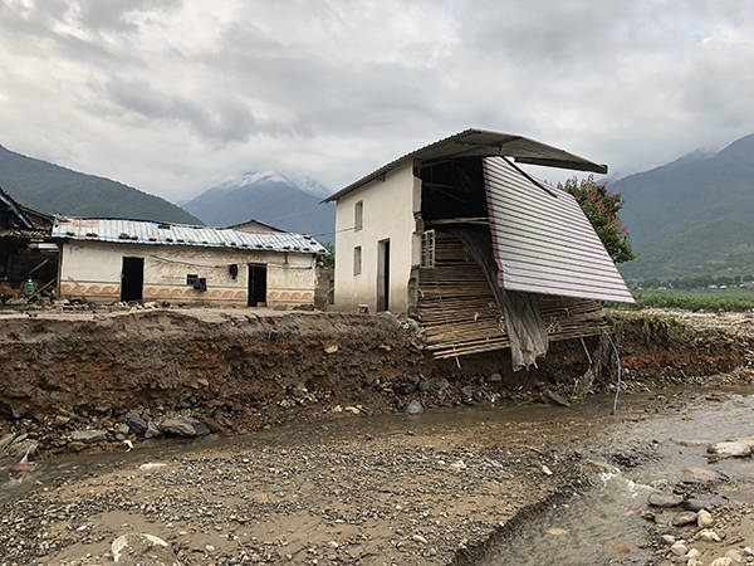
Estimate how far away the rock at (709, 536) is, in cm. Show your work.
Opposite edges: (696, 534), (721, 537)
True size ≈ 27.0 cm
Size in the image = √((721 - 696)² + (537 - 534)²) = 25 px
Focal length ≈ 460 px
Distance from the camera = focal length · true size / size in the image = 460 · 27.0 / 25 = 496.8 cm
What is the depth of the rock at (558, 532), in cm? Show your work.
Opposite edges: (546, 531), (568, 532)
True size ≈ 26.1 cm
Size in the image = √((568 - 546)² + (532 - 531)²) = 22 px
Distance from the camera = focal length · true size / size in the image = 460 · 26.1 / 22 = 545.7 cm
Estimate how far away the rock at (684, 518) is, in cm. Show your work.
Opposite edges: (671, 522), (697, 515)
True size ≈ 31.9 cm
Size in the image = √((697 - 671)² + (522 - 515)²) = 27 px
Distance from the camera = focal length · true size / size in the image = 460 · 31.9 / 27 = 543.5 cm
